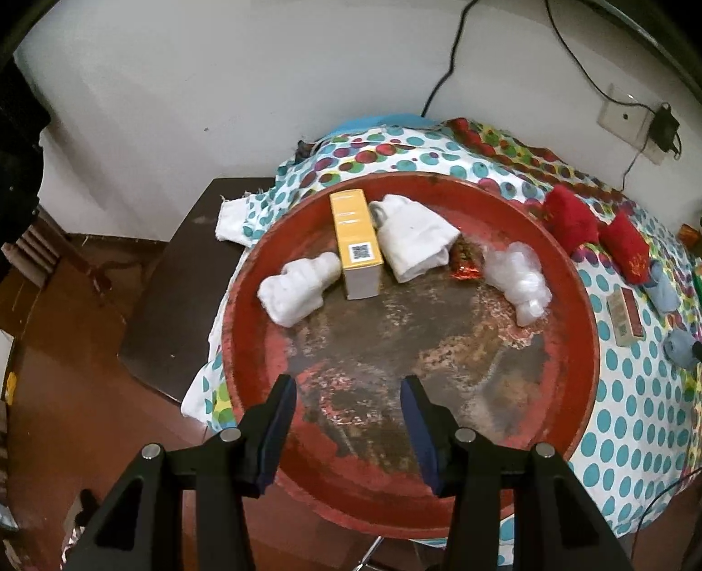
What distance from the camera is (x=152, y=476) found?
4.8 centimetres

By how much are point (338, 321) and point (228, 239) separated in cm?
34.1

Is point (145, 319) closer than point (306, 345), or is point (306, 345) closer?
point (306, 345)

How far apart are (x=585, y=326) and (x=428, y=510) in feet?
0.68

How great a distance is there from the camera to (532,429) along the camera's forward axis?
0.571 feet

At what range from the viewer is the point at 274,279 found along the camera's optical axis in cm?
21.4

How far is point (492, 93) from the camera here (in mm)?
303

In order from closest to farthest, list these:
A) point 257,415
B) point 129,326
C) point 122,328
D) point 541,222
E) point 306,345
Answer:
point 257,415 < point 306,345 < point 541,222 < point 129,326 < point 122,328

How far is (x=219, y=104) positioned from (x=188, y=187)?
0.33 m

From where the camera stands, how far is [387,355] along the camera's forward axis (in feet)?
0.72

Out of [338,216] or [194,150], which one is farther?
[194,150]

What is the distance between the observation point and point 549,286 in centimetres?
23.6

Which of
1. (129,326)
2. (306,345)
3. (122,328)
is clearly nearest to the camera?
(306,345)

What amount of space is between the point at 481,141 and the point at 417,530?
1.565 ft

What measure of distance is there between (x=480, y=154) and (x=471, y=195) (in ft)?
0.49

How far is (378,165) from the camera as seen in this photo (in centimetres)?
31.2

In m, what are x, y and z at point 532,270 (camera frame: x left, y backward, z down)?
(-0.159, -0.206, -0.016)

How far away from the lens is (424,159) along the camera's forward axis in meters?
0.31

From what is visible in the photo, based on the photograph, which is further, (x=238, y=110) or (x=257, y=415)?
(x=238, y=110)

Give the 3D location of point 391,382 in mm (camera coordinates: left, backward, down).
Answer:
(-32, -208, 76)

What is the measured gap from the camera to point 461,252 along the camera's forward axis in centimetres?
24.3

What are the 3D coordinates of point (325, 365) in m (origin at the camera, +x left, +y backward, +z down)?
(0.021, -0.218, 0.065)

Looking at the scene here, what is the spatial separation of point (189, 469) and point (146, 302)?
517 mm
